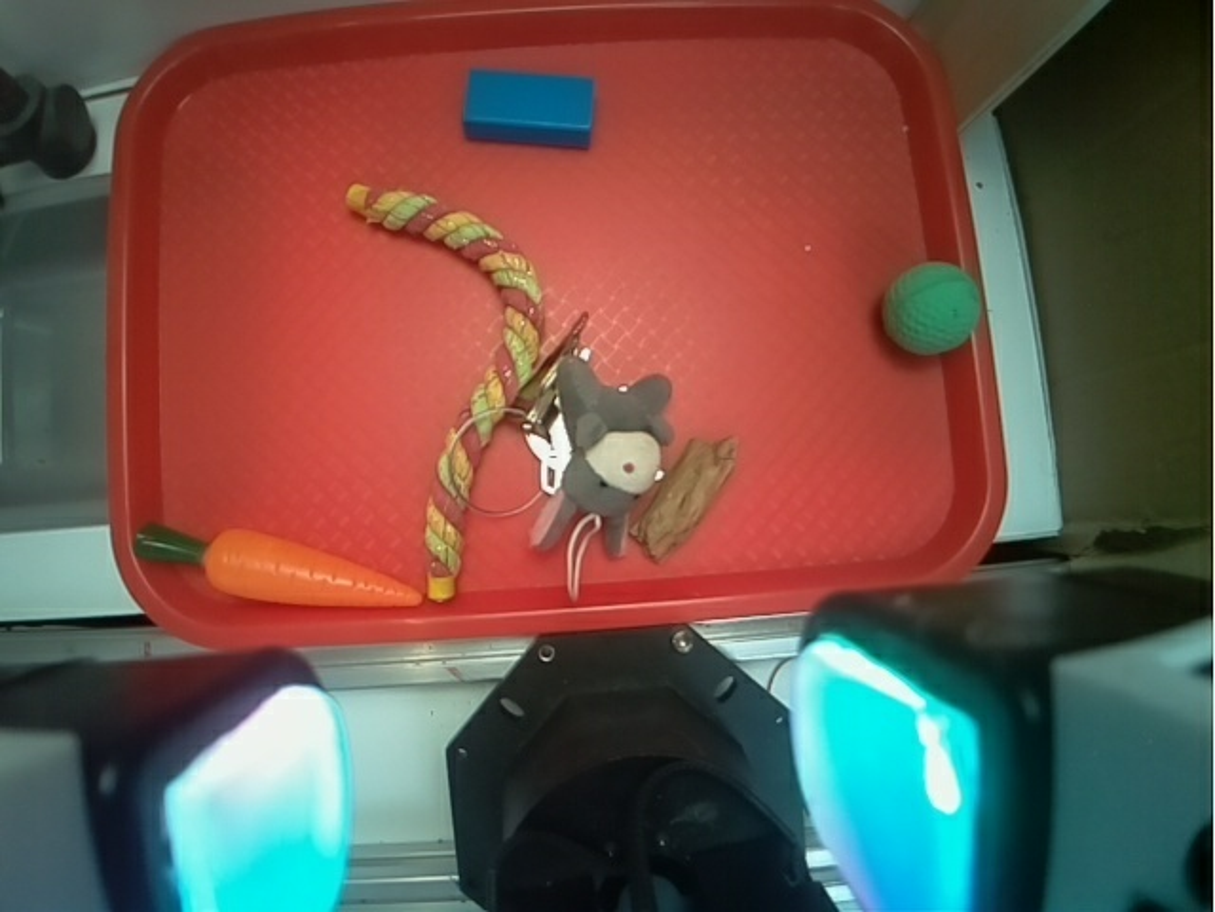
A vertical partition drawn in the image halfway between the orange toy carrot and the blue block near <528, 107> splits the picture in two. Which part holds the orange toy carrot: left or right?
left

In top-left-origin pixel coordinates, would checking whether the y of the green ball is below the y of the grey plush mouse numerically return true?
yes

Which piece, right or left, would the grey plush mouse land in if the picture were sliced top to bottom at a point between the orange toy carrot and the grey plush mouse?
right

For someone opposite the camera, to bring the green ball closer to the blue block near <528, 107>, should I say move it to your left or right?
right

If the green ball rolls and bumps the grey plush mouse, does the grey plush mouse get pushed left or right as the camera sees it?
left

